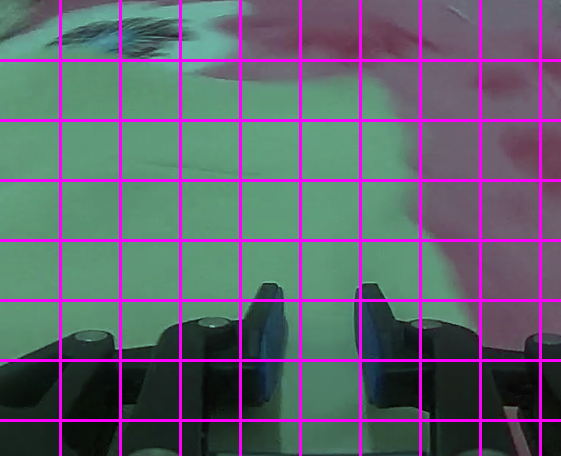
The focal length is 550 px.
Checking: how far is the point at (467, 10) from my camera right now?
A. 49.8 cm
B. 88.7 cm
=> A
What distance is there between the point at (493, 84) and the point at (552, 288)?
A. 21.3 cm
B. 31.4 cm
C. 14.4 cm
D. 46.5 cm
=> A
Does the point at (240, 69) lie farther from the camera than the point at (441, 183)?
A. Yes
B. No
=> A
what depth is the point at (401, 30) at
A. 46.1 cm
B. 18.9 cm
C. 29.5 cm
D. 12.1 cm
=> A
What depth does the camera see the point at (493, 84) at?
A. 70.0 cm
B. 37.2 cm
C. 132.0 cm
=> B
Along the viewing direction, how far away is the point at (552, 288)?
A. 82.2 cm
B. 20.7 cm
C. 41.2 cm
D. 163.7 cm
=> B
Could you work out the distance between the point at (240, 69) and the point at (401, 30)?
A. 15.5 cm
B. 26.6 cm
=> A
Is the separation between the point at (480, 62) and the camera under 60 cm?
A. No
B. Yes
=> B
